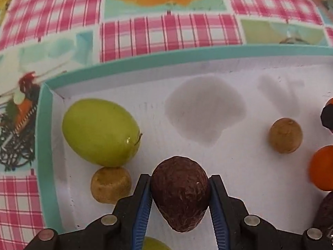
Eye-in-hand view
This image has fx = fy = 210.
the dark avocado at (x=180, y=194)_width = 3.2 cm
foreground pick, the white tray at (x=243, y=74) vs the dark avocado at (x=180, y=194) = The dark avocado
